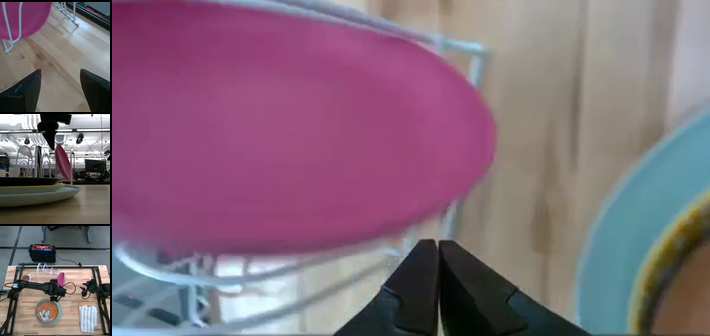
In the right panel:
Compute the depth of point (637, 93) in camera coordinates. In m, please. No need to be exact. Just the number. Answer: 0.22
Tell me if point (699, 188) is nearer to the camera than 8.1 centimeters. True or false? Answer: false
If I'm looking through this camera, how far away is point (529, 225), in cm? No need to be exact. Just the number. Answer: 25
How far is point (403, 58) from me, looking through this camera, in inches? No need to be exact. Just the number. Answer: 8
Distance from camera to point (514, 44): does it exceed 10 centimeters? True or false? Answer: true
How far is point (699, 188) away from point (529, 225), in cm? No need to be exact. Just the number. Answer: 9
